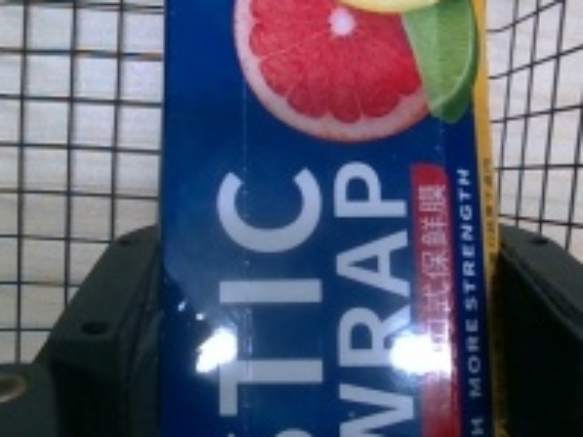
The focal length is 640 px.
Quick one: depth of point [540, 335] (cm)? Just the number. 7.6
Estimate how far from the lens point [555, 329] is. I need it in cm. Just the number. 7.2
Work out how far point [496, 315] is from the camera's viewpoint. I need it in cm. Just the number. 7.9
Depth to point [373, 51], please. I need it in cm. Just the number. 7.6
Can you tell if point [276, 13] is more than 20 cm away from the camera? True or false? False
